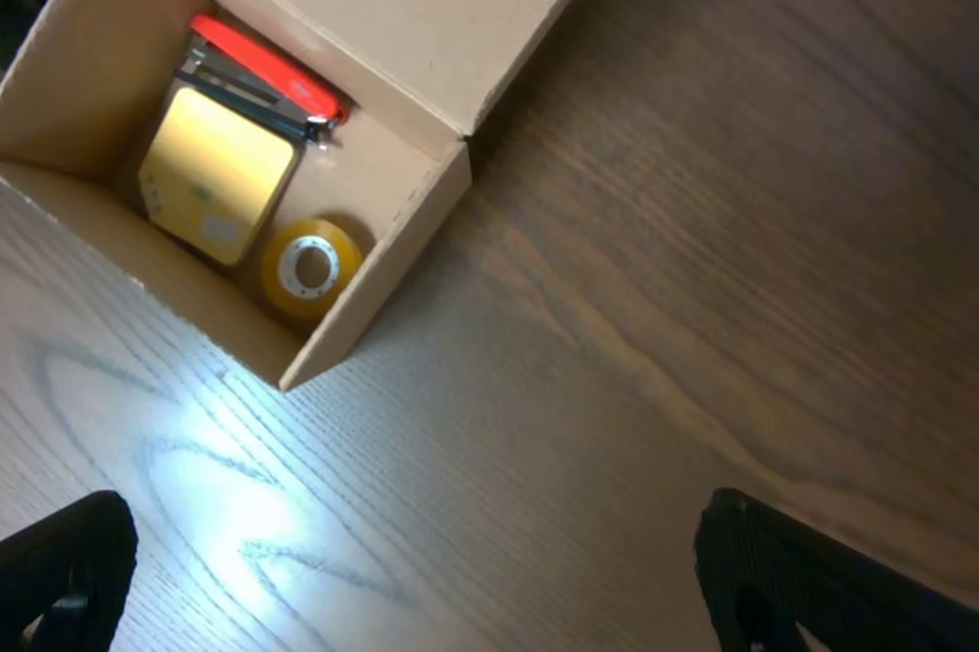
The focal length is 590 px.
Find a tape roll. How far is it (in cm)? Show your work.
Pixel: (312, 235)
Edge pixels: (278, 305), (336, 226)
Size in the image = sqrt((336 - 278)**2 + (305 - 226)**2) = 98 px
Actual size ~ 5.6 cm
Distance from the camera = focal length * actual size / size in the image = 590 * 5.6 / 98 = 33.7 cm
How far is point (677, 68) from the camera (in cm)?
31.9
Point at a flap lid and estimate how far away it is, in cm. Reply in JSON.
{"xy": [445, 44], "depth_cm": 23.6}
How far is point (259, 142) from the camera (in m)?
0.340
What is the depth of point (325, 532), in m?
0.364
